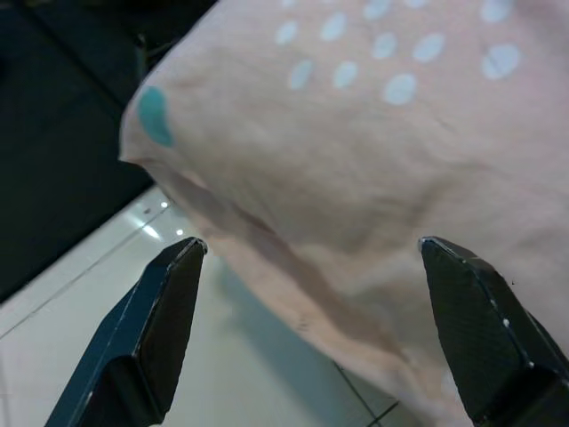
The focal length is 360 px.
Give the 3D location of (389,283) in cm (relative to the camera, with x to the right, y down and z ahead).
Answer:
(5.3, 3.7, 19.0)

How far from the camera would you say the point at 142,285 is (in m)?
0.082

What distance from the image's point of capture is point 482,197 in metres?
0.141

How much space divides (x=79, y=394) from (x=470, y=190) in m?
0.142

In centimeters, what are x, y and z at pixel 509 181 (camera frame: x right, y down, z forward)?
(8.3, -1.2, 13.5)

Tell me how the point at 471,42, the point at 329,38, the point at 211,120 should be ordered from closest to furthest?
the point at 471,42 → the point at 329,38 → the point at 211,120

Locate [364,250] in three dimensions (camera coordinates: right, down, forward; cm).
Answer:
(4.1, 2.0, 19.7)

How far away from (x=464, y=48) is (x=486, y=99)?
2.4cm

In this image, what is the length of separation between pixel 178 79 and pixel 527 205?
0.217 meters

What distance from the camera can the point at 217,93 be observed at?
22.6 cm

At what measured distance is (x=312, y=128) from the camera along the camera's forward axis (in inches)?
7.37

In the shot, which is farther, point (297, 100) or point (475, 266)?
point (297, 100)

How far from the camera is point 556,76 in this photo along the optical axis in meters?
0.128

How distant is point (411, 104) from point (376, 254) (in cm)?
7.8

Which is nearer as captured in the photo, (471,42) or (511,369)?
(511,369)

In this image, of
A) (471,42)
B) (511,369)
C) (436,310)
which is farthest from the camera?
(471,42)

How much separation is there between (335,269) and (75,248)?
81.3 cm

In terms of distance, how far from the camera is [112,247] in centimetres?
81.8

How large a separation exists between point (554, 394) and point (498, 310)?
0.017 meters

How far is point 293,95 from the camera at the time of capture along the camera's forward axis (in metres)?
0.192

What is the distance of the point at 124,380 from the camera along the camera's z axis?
70 mm

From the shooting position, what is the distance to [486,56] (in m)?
0.141
